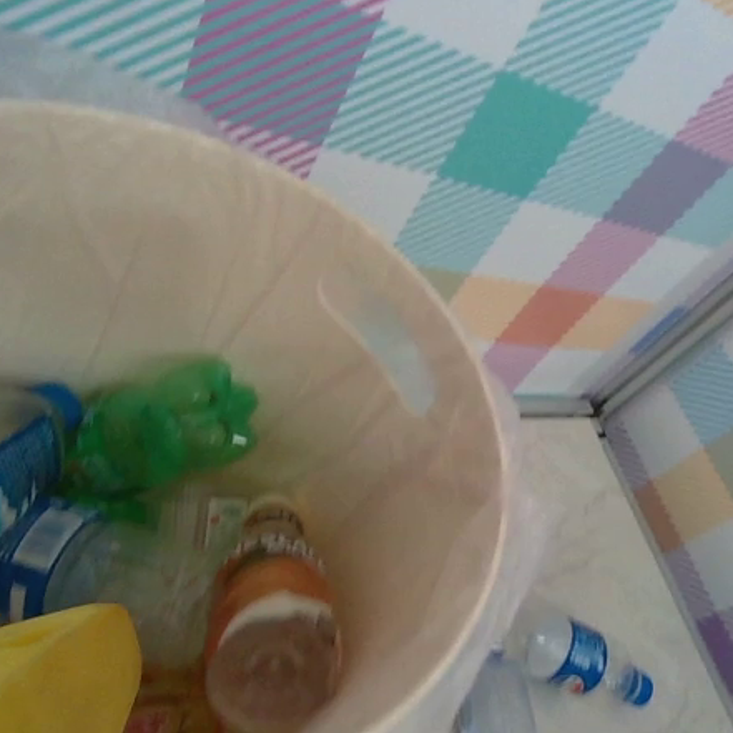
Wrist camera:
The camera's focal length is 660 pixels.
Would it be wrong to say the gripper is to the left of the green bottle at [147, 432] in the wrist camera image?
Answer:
Yes.
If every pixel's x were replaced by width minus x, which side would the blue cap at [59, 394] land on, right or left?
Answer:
Right.
